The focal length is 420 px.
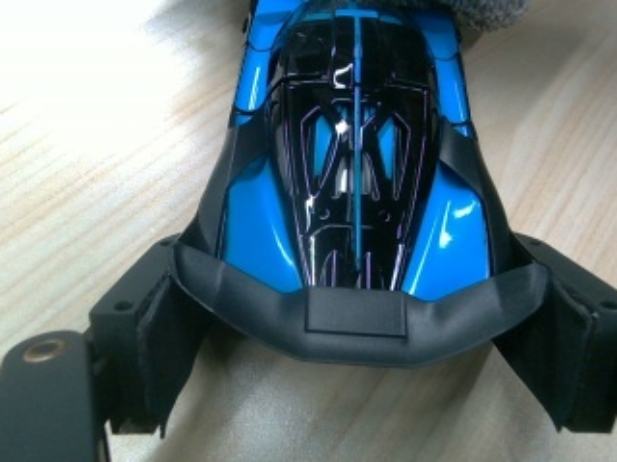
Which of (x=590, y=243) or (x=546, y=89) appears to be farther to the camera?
(x=546, y=89)

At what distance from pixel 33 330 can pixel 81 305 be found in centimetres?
1.2

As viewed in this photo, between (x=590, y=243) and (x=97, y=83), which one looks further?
(x=97, y=83)

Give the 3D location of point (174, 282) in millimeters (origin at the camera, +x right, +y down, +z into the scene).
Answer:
(-23, 9, 73)

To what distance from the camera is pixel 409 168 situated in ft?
0.27

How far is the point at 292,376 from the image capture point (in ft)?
0.32

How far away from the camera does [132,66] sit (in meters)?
0.15

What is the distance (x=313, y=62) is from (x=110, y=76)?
0.09 m

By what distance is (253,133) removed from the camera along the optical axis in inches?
3.49

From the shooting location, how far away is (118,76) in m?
0.15

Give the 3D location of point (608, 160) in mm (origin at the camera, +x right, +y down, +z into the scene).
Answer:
(95, -22, 132)

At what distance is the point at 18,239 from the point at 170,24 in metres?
0.10

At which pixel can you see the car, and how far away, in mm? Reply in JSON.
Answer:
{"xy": [357, 162], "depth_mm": 81}

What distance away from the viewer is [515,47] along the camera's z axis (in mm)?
160

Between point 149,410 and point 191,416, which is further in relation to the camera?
point 191,416

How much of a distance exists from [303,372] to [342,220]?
42 millimetres

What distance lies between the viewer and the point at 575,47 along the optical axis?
6.33 inches

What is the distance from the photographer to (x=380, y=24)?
0.10 m
